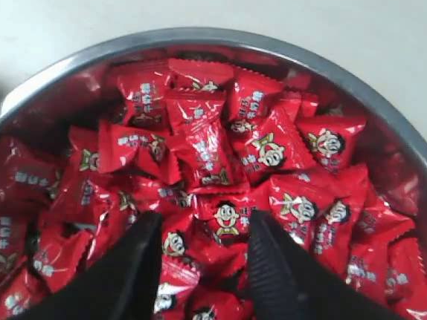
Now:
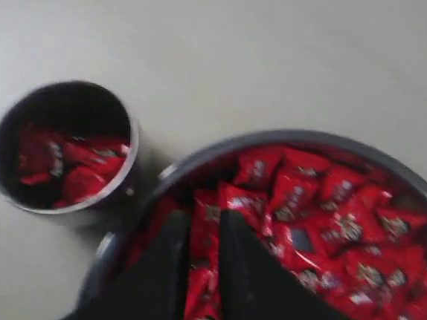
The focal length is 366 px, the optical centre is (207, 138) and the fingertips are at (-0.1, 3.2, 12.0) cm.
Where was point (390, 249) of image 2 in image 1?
[323, 174]
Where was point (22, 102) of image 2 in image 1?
out of view
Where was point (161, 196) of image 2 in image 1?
out of view
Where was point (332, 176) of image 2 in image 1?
[240, 88]
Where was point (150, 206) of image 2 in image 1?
out of view
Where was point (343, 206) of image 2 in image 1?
[259, 125]
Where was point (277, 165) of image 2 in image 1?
[168, 87]
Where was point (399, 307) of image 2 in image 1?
[344, 250]
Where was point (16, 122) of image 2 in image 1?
out of view
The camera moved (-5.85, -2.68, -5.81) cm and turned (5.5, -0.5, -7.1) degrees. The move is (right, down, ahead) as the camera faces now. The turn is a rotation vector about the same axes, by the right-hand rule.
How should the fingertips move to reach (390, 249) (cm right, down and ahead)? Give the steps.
In image 1: (323, 174)
Lens distortion: small
Corrected for the turn = (323, 174) rotated by (-5.5, 0.5, 7.1) degrees = (321, 225)
Disparity in x = 321 - 390 = -69 px
Pixels from centre = 321 - 207 = 114 px
Depth = (focal length * move right - pixels from centre * move ahead) / disparity = (366 * (-5.85) - 114 * (-5.81)) / (-69) = (-2141.1 - (-662.34)) / (-69) = -1478.76 / (-69) = 21.4 cm
Right of the camera = (x - centre x) * depth / focal length = (390 - 207) * 21.4 / 366 = 10.7 cm
Down from the camera = (y - centre y) * depth / focal length = (249 - 138) * 21.4 / 366 = 6.5 cm
Offset = (right, down, depth) - fingertips = (10.7, 6.5, 21.4) - (-0.1, 3.2, 12.0) = (10.8, 3.3, 9.4) cm
Would the fingertips close on that exact spot? no
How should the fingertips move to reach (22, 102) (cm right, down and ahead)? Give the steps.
In image 1: out of view, so can't triangulate
Depth by eye: about 17.5 cm
Right of the camera = (x - centre x) * depth / focal length = (22 - 207) * 17.5 / 366 = -8.8 cm
Down from the camera = (y - centre y) * depth / focal length = (102 - 138) * 17.5 / 366 = -1.7 cm
Offset = (right, down, depth) - fingertips = (-8.8, -1.7, 17.5) - (-0.1, 3.2, 12.0) = (-8.7, -4.9, 5.5) cm
Would the fingertips close on that exact spot? no
